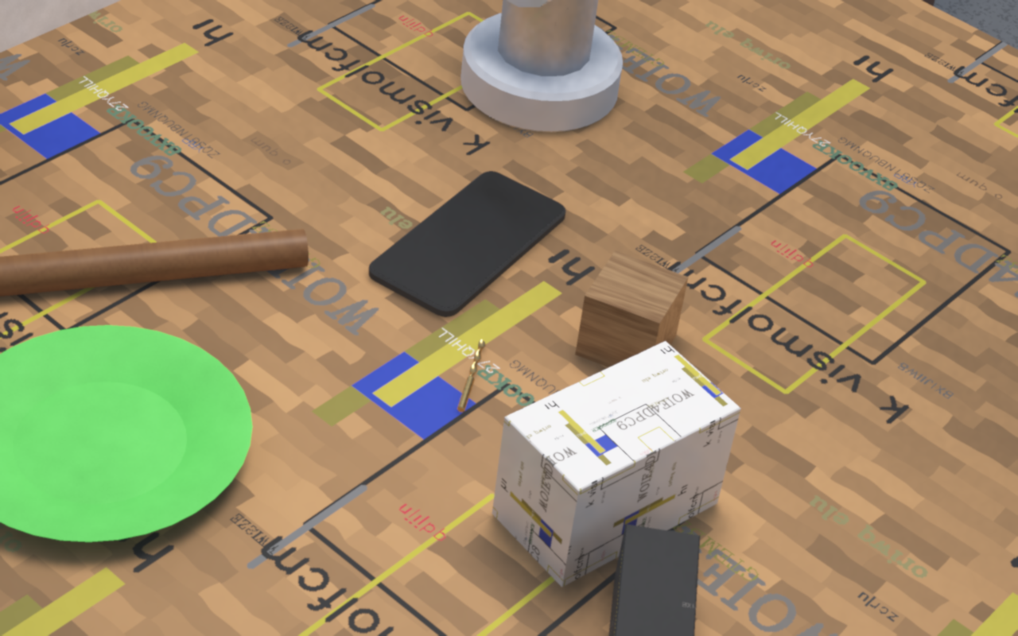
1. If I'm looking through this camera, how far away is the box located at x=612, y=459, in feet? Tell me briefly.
The camera is 3.4 feet from the box located at x=612, y=459.
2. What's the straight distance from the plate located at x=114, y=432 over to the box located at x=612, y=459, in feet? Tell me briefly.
It comes to 1.0 feet.
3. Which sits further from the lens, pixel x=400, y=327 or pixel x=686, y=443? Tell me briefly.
Pixel x=400, y=327, it's more distant.
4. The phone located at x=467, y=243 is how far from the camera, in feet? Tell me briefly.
It's 4.2 feet away.
